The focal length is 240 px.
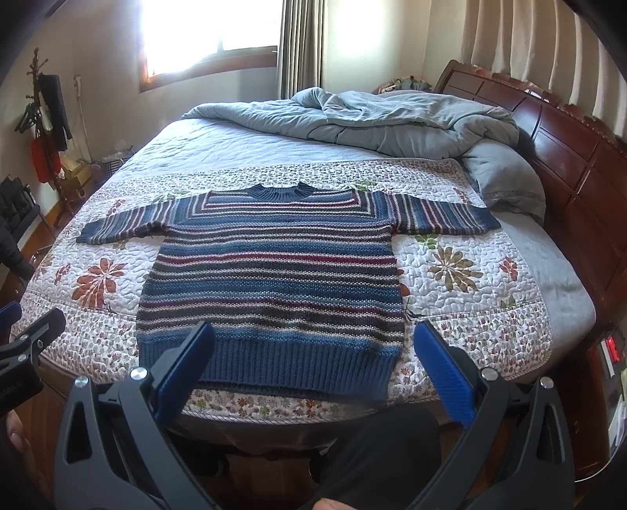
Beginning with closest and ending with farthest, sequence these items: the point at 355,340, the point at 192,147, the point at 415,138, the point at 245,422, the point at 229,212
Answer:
the point at 245,422, the point at 355,340, the point at 229,212, the point at 415,138, the point at 192,147

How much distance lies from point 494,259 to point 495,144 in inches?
22.56

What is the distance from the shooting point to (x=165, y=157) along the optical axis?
3.053 ft

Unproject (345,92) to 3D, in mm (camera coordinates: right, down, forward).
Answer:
(177, -958, 1154)

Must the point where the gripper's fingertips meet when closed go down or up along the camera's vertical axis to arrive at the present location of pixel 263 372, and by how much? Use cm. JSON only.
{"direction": "down", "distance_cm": 13.2}

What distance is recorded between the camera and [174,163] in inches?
35.09

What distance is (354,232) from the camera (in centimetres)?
52.4

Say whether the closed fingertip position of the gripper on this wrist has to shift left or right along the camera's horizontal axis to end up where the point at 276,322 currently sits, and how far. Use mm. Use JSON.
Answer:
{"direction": "left", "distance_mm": 64}

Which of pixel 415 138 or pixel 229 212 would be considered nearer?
pixel 229 212

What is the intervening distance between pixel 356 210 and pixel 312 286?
0.254 m

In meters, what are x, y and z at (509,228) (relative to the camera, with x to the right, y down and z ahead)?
(0.629, -0.097, 0.590)

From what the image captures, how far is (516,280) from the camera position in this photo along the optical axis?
1.431ft

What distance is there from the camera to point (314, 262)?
46.3cm

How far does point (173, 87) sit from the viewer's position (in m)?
1.517

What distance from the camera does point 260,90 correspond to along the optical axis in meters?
1.727

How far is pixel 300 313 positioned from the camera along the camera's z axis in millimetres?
395

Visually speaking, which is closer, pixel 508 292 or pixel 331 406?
pixel 331 406

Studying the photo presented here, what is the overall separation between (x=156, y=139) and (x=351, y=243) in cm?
138.9

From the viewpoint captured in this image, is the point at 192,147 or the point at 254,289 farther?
the point at 192,147

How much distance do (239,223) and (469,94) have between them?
1.580 meters

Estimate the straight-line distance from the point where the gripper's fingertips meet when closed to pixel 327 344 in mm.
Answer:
248

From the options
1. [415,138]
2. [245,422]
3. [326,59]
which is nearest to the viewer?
[245,422]

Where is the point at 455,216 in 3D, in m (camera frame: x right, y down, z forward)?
(0.404, -0.120, 0.603)

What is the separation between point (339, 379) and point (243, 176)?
2.301 ft

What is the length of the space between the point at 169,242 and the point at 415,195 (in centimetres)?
68.7

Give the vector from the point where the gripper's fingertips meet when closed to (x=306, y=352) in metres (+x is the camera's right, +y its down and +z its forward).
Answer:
(-0.014, 0.107, 0.216)

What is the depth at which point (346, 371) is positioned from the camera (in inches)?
12.81
